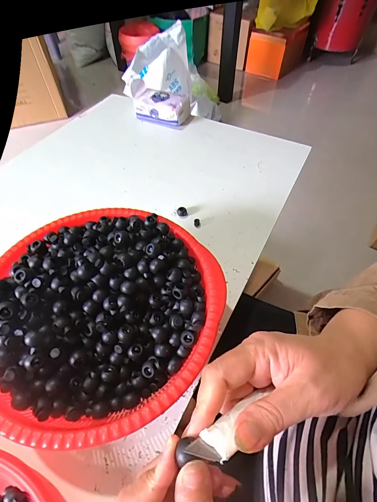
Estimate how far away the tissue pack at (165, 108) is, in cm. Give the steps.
Endpoints: (133, 101), (191, 112)
Actual size ≈ 13.2 cm
Apparent size = sqrt((191 - 133)^2 + (112 - 101)^2) = 59 px
Focal length ≈ 270 px
Depth = focal length * actual size / apparent size = 270 * 13.2 / 59 = 60.4 cm
